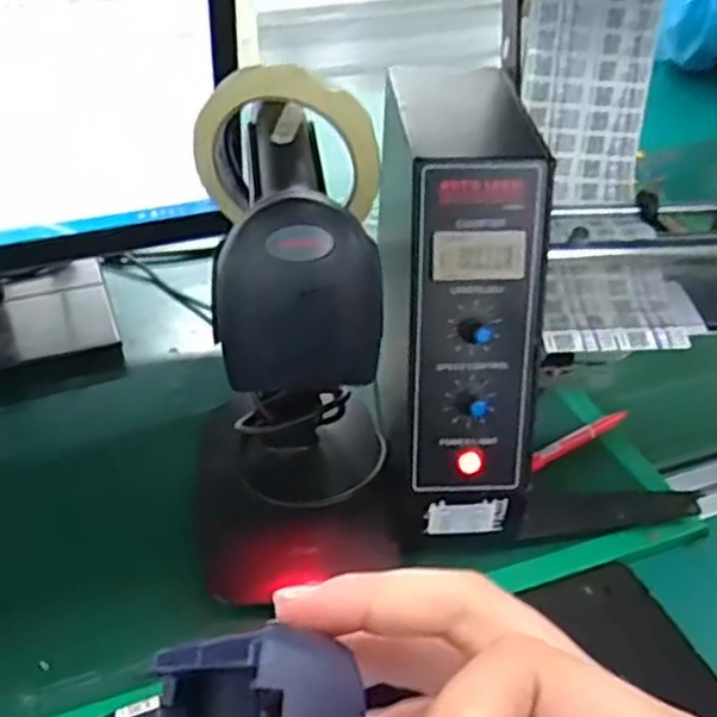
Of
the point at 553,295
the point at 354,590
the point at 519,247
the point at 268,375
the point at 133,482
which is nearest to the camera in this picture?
the point at 354,590

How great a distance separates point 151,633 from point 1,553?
12.2 cm

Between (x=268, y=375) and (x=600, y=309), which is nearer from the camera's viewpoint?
(x=268, y=375)

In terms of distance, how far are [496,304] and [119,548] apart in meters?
0.28

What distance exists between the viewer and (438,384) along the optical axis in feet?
1.42

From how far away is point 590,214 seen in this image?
1.628ft

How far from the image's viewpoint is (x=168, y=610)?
17.40 inches

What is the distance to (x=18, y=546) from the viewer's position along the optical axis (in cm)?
48.2

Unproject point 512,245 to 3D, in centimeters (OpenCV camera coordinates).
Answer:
(7.9, -5.6, 41.2)

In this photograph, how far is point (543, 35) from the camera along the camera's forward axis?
1.579ft

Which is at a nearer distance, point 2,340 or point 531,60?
point 531,60

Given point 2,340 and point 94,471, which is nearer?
point 94,471

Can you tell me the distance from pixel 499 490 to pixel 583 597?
0.325 ft

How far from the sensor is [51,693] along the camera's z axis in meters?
0.40

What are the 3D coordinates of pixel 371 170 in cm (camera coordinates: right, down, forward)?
(0.6, -9.7, 42.2)

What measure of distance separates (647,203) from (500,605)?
38.5cm

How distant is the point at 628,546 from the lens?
50.3 cm

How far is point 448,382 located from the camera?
1.420ft

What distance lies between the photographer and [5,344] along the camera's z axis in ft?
2.11

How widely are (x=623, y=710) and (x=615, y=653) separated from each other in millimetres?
362

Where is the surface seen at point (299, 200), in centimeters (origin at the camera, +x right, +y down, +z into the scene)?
(-2.3, -6.1, 31.5)

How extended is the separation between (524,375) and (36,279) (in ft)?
1.53

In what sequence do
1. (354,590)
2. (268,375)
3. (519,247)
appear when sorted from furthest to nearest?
(519,247) → (268,375) → (354,590)
